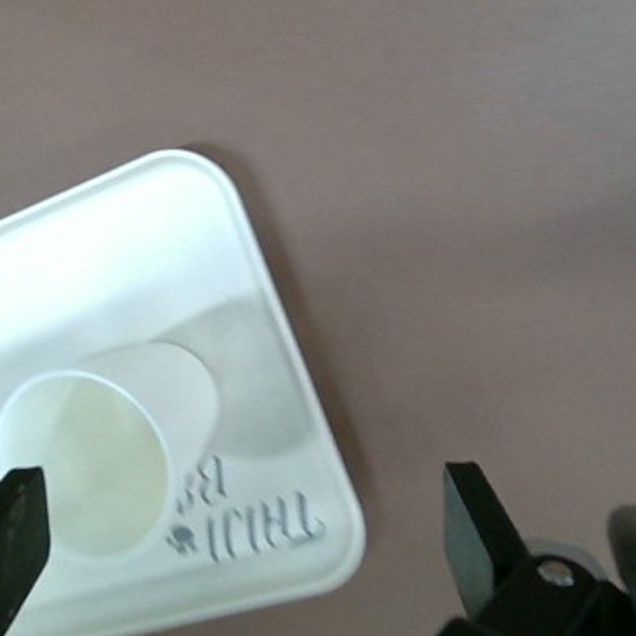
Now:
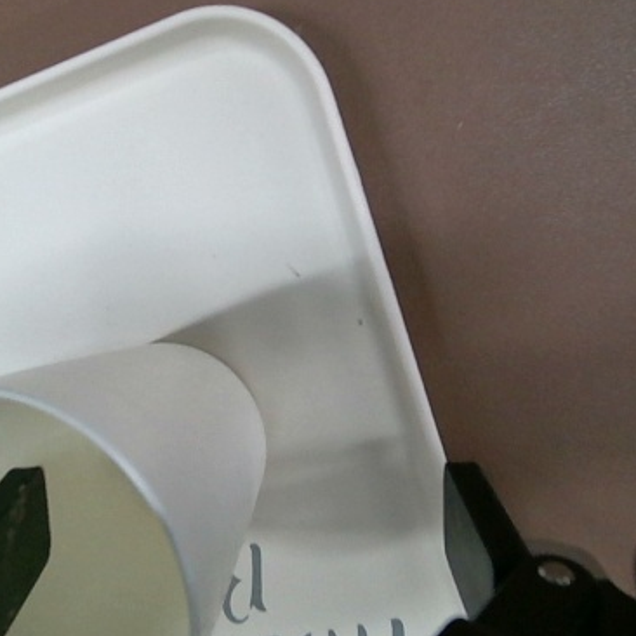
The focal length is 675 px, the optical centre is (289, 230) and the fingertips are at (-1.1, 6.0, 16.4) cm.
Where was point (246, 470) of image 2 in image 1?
[204, 412]
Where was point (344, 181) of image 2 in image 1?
[249, 248]
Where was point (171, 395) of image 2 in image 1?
[156, 369]
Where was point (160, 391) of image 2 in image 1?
[150, 368]
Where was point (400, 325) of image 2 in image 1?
[287, 331]
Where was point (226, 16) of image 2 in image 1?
[174, 156]
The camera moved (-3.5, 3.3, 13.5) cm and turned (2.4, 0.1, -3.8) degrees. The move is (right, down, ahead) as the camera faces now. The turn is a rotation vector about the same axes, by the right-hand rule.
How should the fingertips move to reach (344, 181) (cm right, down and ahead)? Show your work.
Match in image 1: (249, 248)
Lens distortion: small
Without the rotation = (249, 248) rotated by (-2.4, -0.1, 3.8) degrees = (246, 274)
Shift in x = 246 − 344 = -98 px
Pixels from centre = 246 − 289 = -43 px
Depth = (focal length × move right − pixels from centre × move ahead) ÷ shift = (675 × (-3.5) − (-43) × 13.5) ÷ (-98) = (-2362.5 − (-580.5)) ÷ (-98) = -1782 ÷ (-98) = 18.2 cm
Right of the camera = (x − centre x) × depth ÷ focal length = (344 − 289) × 18.2 ÷ 675 = 1.5 cm
Down from the camera = (y − centre y) × depth ÷ focal length = (181 − 230) × 18.2 ÷ 675 = -1.3 cm
Offset = (right, down, depth) − fingertips = (1.5, -1.3, 18.2) − (-1.1, 6.0, 16.4) = (2.6, -7.3, 1.8) cm
Between the fingers? no
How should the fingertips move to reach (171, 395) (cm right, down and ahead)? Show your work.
Match in image 1: (156, 369)
Lens distortion: small
Without the rotation = (156, 369) rotated by (-2.4, -0.1, 3.8) degrees = (144, 389)
Shift in x = 144 − 171 = -27 px
Pixels from centre = 144 − 289 = -145 px
Depth = (focal length × move right − pixels from centre × move ahead) ÷ shift = (675 × (-3.5) − (-145) × 13.5) ÷ (-27) = (-2362.5 − (-1957.5)) ÷ (-27) = -405 ÷ (-27) = 15.0 cm
Right of the camera = (x − centre x) × depth ÷ focal length = (171 − 289) × 15.0 ÷ 675 = -2.6 cm
Down from the camera = (y − centre y) × depth ÷ focal length = (395 − 230) × 15.0 ÷ 675 = 3.7 cm
Offset = (right, down, depth) − fingertips = (-2.6, 3.7, 15.0) − (-1.1, 6.0, 16.4) = (-1.5, -2.3, -1.4) cm
Between the fingers? no
